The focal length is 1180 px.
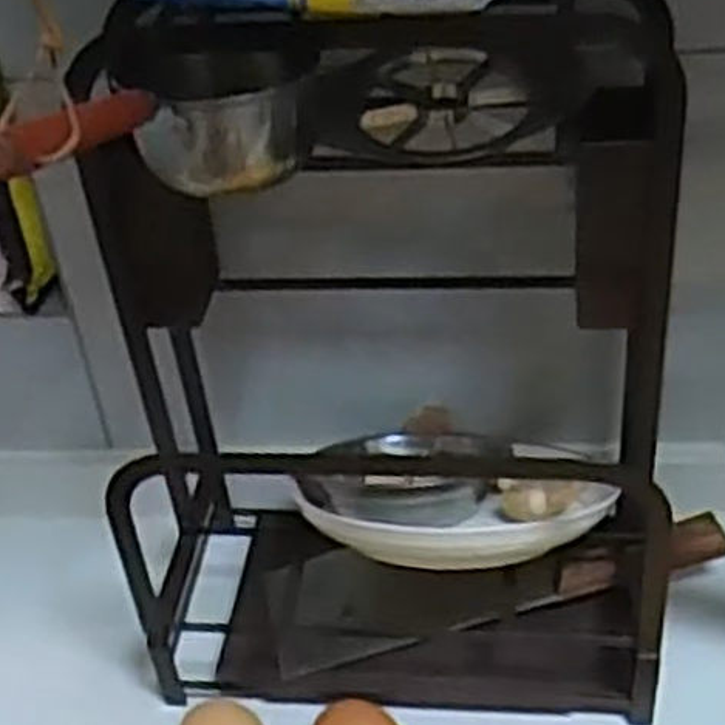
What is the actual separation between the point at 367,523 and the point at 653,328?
0.21m

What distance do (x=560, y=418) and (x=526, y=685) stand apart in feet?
0.60

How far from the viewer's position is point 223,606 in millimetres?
818

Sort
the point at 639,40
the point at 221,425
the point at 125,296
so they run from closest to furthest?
the point at 639,40 → the point at 125,296 → the point at 221,425

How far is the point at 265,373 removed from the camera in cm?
94.8

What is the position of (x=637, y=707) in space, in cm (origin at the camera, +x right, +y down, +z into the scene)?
(16.2, 20.3, 69.2)

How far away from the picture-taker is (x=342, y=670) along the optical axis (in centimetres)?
74.4

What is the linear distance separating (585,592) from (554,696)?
6.8 centimetres

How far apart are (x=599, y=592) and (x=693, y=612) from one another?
0.252 feet

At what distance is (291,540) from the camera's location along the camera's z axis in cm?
79.6

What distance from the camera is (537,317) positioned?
80.0 centimetres

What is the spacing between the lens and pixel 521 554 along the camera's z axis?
0.67 meters

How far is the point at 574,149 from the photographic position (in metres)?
0.58

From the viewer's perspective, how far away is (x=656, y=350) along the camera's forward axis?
0.63 m

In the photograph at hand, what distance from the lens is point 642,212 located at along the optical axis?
584 millimetres

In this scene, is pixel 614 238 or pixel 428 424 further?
pixel 428 424

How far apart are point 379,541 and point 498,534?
0.235ft

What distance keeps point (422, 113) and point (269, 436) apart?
32.4 centimetres

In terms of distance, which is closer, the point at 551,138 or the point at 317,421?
the point at 551,138

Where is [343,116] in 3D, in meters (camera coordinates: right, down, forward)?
(-0.009, -0.127, 0.604)

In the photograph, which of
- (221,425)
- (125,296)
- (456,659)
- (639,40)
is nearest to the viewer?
(639,40)

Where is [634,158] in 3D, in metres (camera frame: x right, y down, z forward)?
(0.132, -0.099, 0.567)

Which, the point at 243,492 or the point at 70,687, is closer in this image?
the point at 70,687
